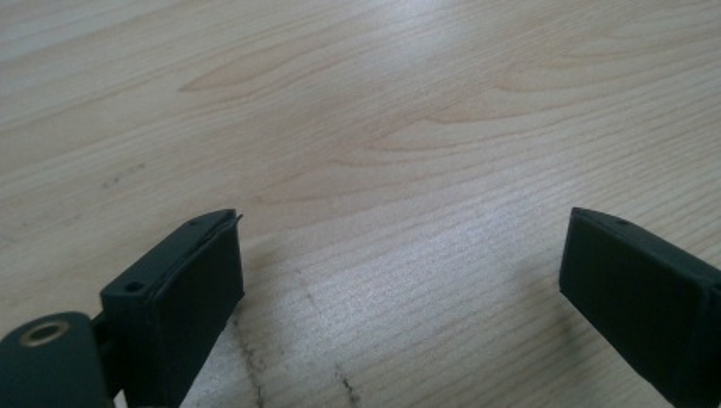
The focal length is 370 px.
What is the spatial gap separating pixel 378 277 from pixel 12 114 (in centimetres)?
14.1

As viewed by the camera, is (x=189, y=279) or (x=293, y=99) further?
(x=293, y=99)

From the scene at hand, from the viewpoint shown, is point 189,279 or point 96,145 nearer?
point 189,279

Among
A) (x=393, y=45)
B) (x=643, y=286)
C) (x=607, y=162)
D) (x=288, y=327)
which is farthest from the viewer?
(x=393, y=45)

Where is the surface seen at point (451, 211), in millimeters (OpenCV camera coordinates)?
(28, 2, 113)

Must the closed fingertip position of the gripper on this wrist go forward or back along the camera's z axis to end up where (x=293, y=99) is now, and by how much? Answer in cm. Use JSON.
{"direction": "forward", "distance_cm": 1.8}

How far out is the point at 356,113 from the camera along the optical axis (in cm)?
12.9

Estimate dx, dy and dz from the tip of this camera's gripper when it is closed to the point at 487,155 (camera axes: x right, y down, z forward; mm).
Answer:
(32, -24, 8)

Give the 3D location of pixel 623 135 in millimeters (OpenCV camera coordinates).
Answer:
(89, -24, 124)

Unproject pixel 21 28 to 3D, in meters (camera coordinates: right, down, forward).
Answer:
(-0.137, -0.071, 0.148)

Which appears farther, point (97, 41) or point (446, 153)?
point (97, 41)

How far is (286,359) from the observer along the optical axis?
9.6cm

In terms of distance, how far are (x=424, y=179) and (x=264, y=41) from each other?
85 millimetres

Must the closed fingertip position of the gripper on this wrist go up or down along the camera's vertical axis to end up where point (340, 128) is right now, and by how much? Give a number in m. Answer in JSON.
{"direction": "up", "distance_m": 0.033}

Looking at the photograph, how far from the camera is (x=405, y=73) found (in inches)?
5.37

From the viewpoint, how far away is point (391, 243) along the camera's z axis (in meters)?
0.11

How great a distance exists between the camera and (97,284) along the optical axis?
4.11 inches

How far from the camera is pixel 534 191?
11.6cm

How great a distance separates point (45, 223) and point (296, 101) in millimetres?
88

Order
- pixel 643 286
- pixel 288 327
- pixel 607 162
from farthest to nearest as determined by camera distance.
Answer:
pixel 607 162 → pixel 288 327 → pixel 643 286

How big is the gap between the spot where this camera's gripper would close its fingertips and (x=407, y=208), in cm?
0.8

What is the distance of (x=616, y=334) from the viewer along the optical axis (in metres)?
0.07

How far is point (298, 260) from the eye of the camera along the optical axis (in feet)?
0.35

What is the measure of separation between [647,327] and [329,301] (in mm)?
71

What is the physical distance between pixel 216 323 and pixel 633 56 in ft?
0.55

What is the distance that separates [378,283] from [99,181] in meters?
0.10

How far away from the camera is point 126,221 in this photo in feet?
0.37
